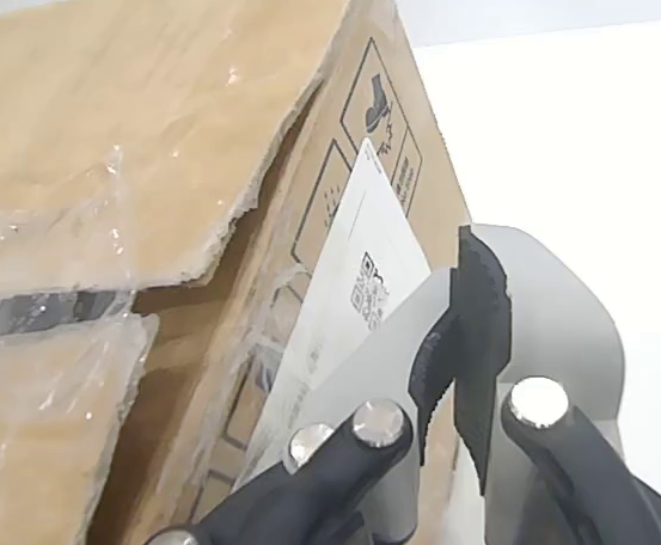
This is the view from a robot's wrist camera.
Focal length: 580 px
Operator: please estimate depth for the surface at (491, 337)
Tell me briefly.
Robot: Estimated at 100 mm.
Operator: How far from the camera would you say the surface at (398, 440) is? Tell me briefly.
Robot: 85 mm or so.
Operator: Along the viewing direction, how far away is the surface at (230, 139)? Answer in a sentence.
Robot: The surface at (230, 139) sits about 132 mm away.
